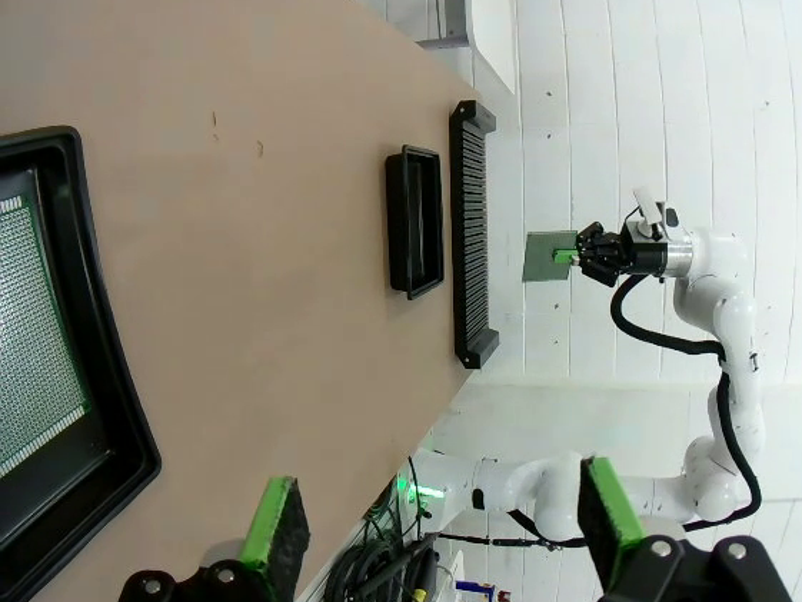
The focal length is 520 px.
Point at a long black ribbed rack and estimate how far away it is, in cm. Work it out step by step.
Location: (472, 119)
Edge pixels: (472, 100), (475, 368)
Size in the image = √((475 - 472)² + (368 - 100)²) = 268 px
Real size ≈ 47.2 cm
Distance from the camera = focal length · real size / size in the image = 520 · 47.2 / 268 = 91.6 cm
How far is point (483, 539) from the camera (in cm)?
217.9
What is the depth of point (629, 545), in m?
0.101
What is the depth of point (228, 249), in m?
0.341
